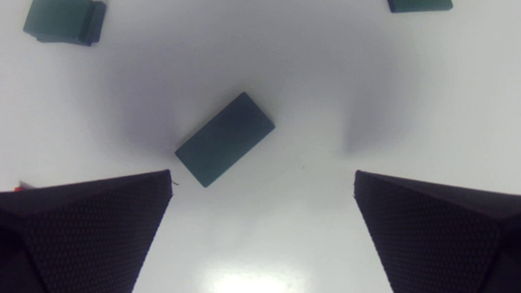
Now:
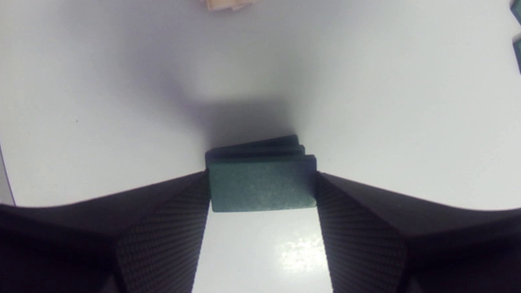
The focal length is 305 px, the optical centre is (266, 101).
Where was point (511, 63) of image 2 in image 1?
out of view
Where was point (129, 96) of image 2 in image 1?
out of view
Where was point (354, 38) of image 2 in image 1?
out of view
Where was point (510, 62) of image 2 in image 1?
out of view
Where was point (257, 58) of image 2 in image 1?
out of view
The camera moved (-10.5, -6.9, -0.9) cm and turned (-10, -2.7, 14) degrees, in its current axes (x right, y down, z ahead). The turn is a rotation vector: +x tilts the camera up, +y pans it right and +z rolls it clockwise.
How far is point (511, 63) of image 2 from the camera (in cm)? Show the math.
In image 1: out of view, so can't triangulate
Depth by eye ≈ 14.2 cm
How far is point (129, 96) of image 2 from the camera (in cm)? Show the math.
In image 1: out of view, so can't triangulate
Depth by eye ≈ 14.1 cm
